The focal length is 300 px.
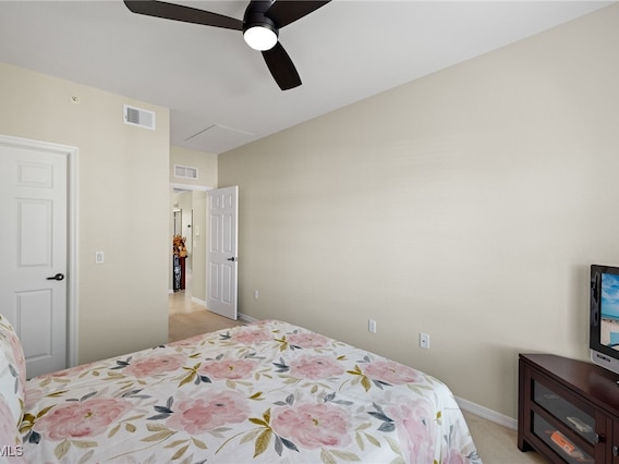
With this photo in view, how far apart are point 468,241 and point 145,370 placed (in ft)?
7.58

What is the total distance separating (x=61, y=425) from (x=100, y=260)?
6.80 feet

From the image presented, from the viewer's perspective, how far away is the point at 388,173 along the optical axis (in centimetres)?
284

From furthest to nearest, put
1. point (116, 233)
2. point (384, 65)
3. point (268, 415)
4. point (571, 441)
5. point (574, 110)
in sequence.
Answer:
point (116, 233) → point (384, 65) → point (574, 110) → point (571, 441) → point (268, 415)

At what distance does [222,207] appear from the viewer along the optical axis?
15.4 feet

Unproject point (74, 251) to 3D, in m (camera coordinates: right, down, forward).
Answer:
(-2.11, 0.17, 2.60)

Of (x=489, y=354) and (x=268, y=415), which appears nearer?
(x=268, y=415)

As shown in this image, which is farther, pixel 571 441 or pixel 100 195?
pixel 100 195

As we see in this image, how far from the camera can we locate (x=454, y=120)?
7.97 feet

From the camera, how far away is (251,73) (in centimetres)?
251

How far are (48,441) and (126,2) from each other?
72.1 inches

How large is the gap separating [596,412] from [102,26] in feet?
11.5

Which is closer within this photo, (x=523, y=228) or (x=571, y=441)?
(x=571, y=441)

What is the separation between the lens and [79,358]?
2.62m

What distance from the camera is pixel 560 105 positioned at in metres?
1.98

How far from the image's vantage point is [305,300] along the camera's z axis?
11.9 ft

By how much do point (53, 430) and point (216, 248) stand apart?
392cm

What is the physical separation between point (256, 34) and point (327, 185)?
1.93 metres

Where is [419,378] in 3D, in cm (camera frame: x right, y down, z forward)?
(54, 73, 152)

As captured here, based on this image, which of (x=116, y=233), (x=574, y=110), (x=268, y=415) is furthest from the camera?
(x=116, y=233)

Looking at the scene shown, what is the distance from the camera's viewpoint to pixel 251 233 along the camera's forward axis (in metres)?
4.43

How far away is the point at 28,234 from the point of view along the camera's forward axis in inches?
96.2

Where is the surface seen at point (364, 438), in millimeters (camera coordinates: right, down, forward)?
(191, 725, 1064)
